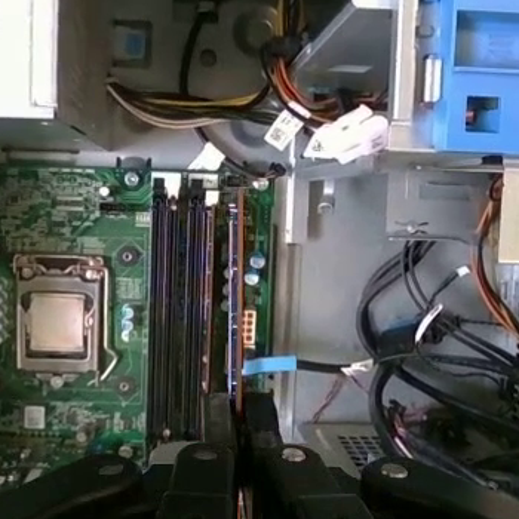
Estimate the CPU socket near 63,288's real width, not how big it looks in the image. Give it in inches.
2.0 inches.

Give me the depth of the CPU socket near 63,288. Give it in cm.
32.8 centimeters.

